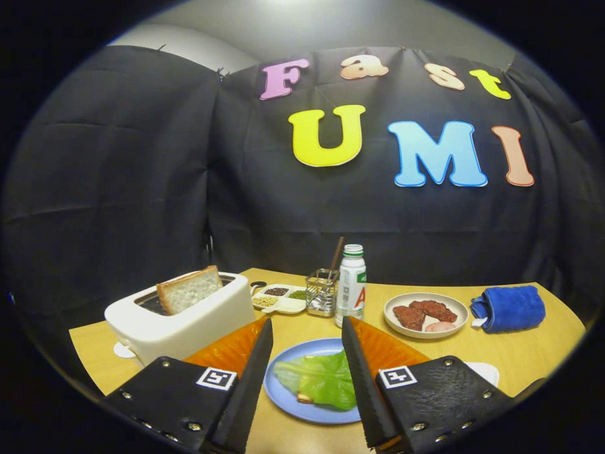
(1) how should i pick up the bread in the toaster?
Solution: pinch it gently by the top edge and lift straight up so it doesn't get crushed.
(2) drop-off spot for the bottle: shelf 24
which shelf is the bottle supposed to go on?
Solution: shelf 24
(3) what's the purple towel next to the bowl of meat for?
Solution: the towel there is blue, not purple
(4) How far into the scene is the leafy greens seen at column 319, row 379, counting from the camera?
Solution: Around 8.8 in.
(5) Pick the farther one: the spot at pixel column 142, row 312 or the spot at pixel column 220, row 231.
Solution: The spot at pixel column 220, row 231.
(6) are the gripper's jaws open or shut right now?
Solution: the gripper is open, with a gap between its two fingers.
